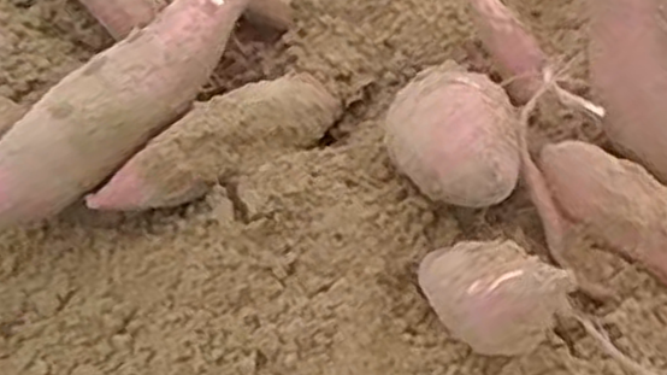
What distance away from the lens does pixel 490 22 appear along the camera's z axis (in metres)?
0.669

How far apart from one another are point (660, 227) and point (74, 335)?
1.246 feet

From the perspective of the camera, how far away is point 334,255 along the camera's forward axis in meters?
0.575

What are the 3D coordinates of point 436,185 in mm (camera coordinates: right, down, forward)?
(59, -1, 522)

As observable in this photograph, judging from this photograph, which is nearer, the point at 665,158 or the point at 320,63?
the point at 665,158

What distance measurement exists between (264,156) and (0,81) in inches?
8.59

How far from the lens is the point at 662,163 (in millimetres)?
572

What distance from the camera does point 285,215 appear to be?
59.6 centimetres

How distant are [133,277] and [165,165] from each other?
0.080m

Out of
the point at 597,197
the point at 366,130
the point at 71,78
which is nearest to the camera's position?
the point at 597,197

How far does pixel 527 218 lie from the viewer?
0.576m

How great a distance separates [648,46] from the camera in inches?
22.36

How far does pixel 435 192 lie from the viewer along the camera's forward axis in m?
0.531

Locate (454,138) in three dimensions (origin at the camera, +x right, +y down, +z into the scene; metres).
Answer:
(0.068, -0.028, 0.515)

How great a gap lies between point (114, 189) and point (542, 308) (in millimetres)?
335

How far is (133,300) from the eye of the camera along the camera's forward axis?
61.3cm

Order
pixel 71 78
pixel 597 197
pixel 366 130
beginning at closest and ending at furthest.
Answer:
pixel 597 197, pixel 71 78, pixel 366 130

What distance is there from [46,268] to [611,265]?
378mm

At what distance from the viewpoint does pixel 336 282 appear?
564 millimetres

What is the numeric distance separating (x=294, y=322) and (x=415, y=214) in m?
0.109

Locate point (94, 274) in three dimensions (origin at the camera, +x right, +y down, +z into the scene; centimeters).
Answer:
(-16.3, 5.9, 63.3)

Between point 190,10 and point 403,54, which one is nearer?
point 190,10

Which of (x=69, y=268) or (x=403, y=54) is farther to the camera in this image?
(x=403, y=54)
